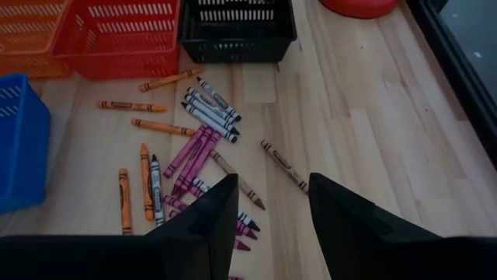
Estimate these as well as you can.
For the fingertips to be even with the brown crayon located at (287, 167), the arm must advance 6.6 in.
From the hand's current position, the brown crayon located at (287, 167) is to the right.
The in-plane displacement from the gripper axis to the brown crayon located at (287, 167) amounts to 1.2 in to the right and 3.0 in down.
